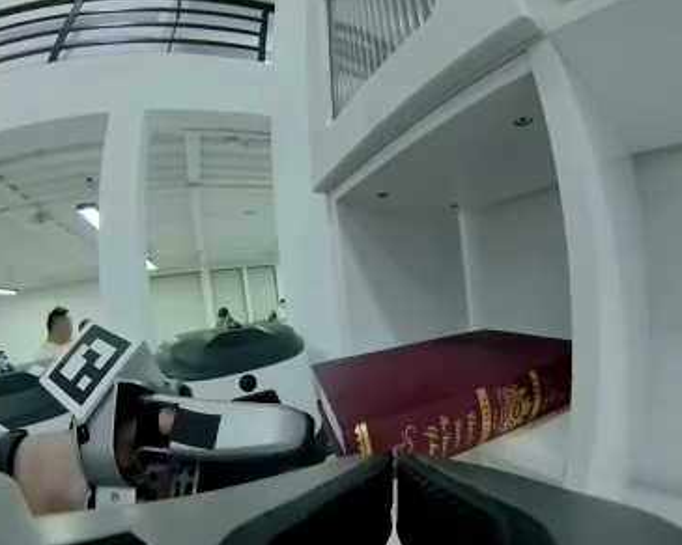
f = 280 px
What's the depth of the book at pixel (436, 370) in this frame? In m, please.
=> 0.203 m.
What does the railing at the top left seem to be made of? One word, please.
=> Metal
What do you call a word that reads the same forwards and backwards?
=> A palindrome
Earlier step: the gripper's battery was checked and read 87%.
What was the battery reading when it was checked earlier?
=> The battery read 87% when it was checked earlier.
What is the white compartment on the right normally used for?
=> Storing or displaying things
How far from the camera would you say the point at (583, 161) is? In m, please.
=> The depth is 0.105 m.
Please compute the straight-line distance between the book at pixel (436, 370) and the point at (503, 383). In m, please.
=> Roughly 0.058 m.
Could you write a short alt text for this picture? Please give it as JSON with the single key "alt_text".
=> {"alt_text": "A dark red book with gold decoration lies in a white shelf compartment, with a gripper in the foreground."}
